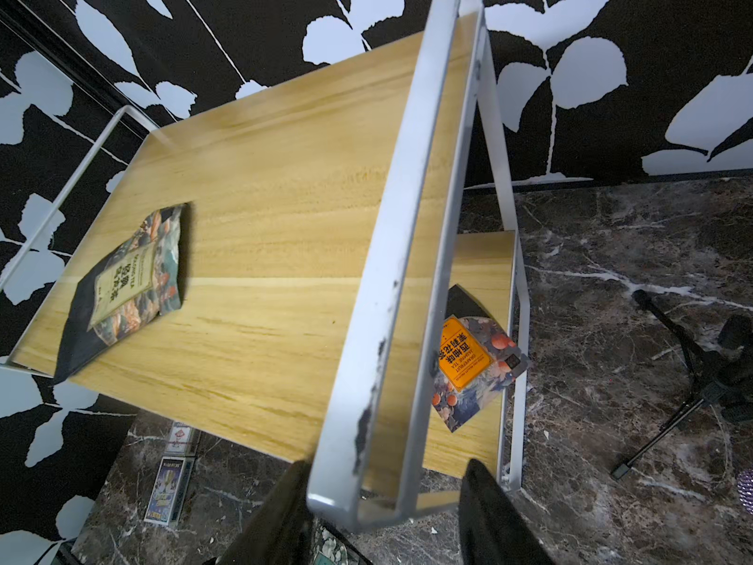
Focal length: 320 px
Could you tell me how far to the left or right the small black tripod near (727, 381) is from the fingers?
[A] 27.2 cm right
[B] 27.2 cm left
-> [A]
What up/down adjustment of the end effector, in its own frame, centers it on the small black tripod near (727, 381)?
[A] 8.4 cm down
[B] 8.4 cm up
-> [A]
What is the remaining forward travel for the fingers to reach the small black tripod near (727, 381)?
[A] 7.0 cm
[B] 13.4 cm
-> [B]
